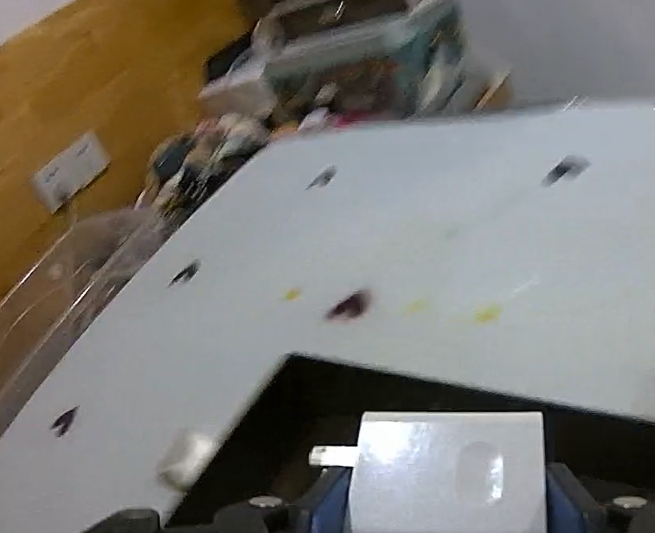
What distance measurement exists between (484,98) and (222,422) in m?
1.077

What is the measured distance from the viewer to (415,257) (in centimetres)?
42.4

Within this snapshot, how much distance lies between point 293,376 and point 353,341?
4.21 inches

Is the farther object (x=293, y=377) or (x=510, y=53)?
(x=510, y=53)

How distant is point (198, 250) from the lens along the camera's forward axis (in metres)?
0.598

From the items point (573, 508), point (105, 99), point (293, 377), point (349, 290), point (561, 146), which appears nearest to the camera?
point (573, 508)

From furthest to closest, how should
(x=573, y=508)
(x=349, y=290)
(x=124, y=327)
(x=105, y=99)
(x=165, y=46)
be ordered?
1. (x=165, y=46)
2. (x=105, y=99)
3. (x=124, y=327)
4. (x=349, y=290)
5. (x=573, y=508)

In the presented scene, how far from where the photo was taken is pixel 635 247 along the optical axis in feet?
1.099

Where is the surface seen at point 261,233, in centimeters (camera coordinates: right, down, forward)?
(-6.3, -3.2, 56.3)

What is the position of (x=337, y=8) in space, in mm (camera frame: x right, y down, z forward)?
(1, -528, 1144)

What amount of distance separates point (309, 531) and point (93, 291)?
63.5 cm

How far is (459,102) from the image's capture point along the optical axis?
1.221 meters

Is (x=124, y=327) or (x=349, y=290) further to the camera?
(x=124, y=327)

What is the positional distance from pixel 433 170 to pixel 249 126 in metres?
0.808

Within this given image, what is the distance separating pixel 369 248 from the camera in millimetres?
461

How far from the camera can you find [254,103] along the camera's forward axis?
1293 millimetres

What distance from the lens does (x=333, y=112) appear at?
46.27 inches

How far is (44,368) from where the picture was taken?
0.598m

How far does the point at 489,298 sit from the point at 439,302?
33mm

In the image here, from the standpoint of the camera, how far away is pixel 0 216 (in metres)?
1.032

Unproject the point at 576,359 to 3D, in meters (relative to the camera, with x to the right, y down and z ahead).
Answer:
(0.129, 0.048, 0.288)

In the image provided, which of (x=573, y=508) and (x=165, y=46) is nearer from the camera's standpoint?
(x=573, y=508)

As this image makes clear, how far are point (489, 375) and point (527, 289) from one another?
70mm
